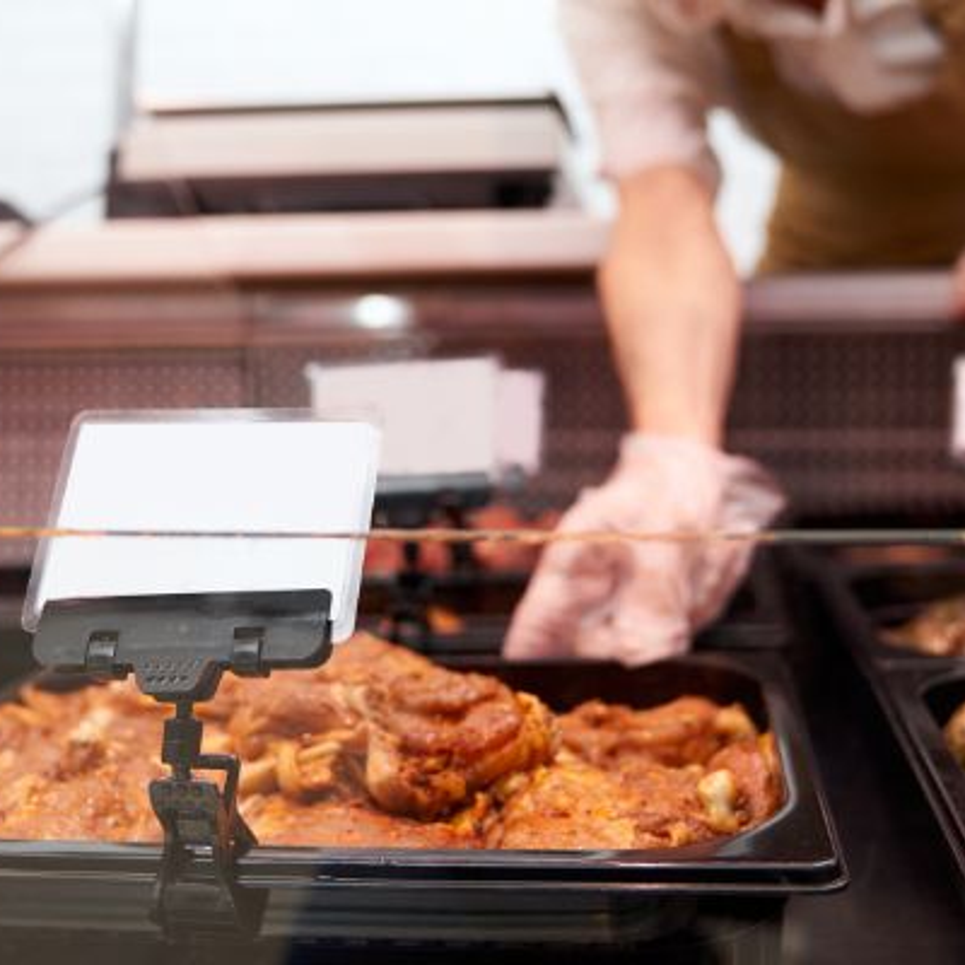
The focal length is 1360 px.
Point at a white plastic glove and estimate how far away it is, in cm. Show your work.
Pixel: (645, 570)
Endpoints: (510, 657), (751, 461)
Span in the image = sqrt((751 - 510)**2 + (657 - 461)**2) = 311 px
Physical span ~ 12.7 cm
Depth = focal length * physical span / span in the image = 1360 * 12.7 / 311 = 55.5 cm
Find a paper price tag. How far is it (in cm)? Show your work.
Pixel: (211, 500)
Endpoints: (54, 519), (372, 493)
Span in the image = sqrt((372 - 54)**2 + (519 - 493)**2) = 319 px
Physical span ~ 8.7 cm
Depth = focal length * physical span / span in the image = 1360 * 8.7 / 319 = 37.1 cm
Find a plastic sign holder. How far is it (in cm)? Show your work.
Pixel: (203, 599)
Endpoints: (174, 932), (218, 411)
Span in the image = sqrt((218 - 174)**2 + (932 - 411)**2) = 523 px
Physical span ~ 13.3 cm
Depth = focal length * physical span / span in the image = 1360 * 13.3 / 523 = 34.6 cm
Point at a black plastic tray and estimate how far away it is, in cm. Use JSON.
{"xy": [314, 876], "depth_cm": 33.5}
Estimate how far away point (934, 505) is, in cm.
79.7
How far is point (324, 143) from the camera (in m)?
0.782
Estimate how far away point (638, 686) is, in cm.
53.2
